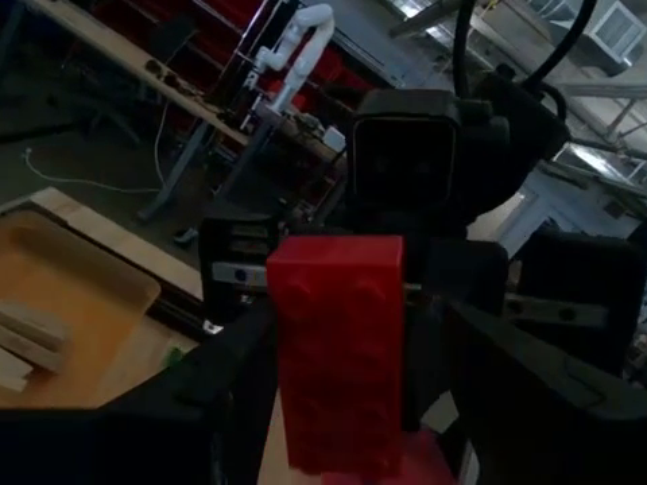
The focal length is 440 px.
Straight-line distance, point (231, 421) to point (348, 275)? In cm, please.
4.4 cm
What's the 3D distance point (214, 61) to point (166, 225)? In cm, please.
152.8 cm
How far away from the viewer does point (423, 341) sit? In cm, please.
13.2 cm
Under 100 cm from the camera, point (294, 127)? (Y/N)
N
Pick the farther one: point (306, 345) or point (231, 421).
Point (306, 345)
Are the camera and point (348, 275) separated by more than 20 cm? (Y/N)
N
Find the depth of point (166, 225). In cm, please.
273.4 cm
